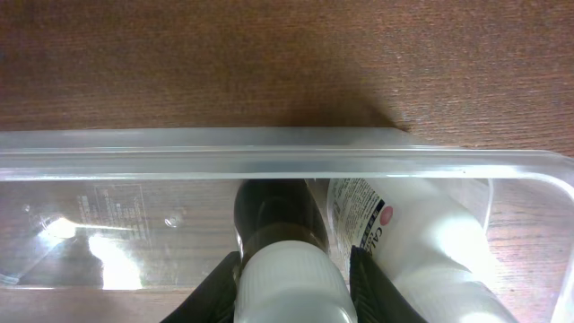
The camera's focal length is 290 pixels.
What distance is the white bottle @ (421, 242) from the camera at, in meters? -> 0.080 meters
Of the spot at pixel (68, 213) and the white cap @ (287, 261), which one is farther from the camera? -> the spot at pixel (68, 213)
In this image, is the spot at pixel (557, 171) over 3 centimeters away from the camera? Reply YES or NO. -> YES
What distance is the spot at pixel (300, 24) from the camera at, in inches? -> 6.1 inches
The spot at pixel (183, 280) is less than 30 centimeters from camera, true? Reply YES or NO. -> YES
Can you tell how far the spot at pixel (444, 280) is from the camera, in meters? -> 0.076 meters
